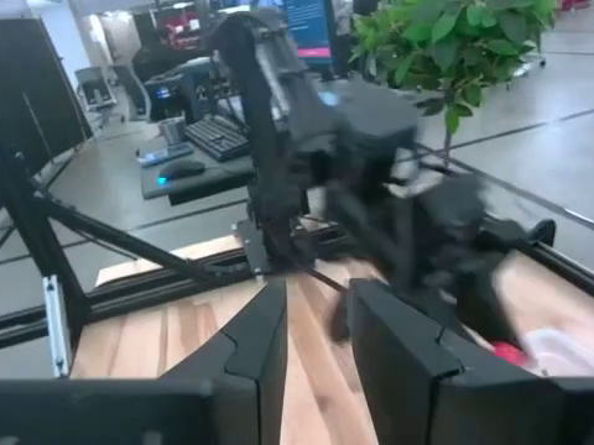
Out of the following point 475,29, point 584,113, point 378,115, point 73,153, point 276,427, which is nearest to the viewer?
point 276,427

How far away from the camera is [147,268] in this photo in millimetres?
776

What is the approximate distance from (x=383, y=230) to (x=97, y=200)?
12.640 feet

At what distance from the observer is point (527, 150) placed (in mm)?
3251

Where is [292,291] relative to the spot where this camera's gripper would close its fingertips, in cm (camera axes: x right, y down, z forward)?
(-1.4, 9.5, 55.6)

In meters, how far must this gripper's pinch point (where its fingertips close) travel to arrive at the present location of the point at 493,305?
0.240

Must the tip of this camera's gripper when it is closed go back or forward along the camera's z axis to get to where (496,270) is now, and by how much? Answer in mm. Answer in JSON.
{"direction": "forward", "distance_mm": 215}

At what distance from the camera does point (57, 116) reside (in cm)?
475.4

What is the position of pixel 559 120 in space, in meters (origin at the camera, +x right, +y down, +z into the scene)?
(2.365, -0.920, 3.700)

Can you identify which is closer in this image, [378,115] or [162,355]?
[378,115]

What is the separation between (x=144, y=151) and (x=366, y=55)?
37.19 inches

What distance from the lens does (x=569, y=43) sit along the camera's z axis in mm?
5549

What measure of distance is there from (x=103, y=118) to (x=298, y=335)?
5.889 m

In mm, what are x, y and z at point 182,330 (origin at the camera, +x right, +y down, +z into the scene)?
(-179, 168, 616)

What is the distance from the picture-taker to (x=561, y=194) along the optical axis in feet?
8.457

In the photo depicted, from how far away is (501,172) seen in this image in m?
2.966

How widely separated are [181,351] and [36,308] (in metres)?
0.310

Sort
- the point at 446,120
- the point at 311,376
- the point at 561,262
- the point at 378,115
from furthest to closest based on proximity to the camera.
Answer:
the point at 561,262 → the point at 446,120 → the point at 311,376 → the point at 378,115

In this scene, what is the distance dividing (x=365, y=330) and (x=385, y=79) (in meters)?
0.519

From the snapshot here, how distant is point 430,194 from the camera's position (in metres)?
0.296

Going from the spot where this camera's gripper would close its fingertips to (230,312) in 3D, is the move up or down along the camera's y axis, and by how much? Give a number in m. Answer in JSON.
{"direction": "down", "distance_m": 0.125}

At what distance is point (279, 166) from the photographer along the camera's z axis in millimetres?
612

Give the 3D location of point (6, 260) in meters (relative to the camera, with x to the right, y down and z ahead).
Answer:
(-2.165, 0.282, 2.879)

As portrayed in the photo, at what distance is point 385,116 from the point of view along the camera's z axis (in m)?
0.306

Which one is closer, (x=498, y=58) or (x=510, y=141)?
(x=498, y=58)

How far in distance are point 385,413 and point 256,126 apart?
0.537 m
